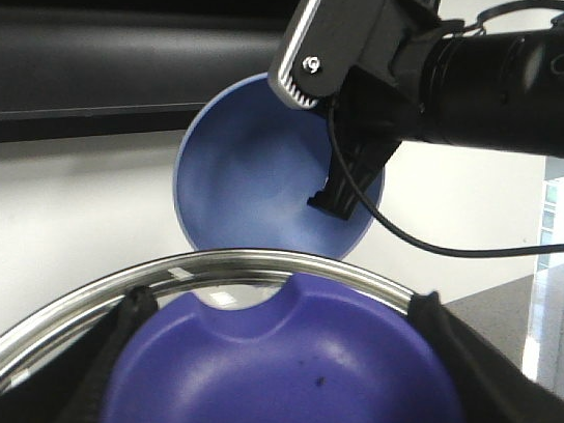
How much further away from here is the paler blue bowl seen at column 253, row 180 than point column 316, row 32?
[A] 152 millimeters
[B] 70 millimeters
A
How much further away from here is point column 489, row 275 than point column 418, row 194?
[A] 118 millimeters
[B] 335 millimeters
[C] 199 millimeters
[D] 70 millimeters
A
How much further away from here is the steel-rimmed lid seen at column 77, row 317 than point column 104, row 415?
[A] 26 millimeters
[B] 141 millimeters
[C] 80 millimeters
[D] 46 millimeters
C
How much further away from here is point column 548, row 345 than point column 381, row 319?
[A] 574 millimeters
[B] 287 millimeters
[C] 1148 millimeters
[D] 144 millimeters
A
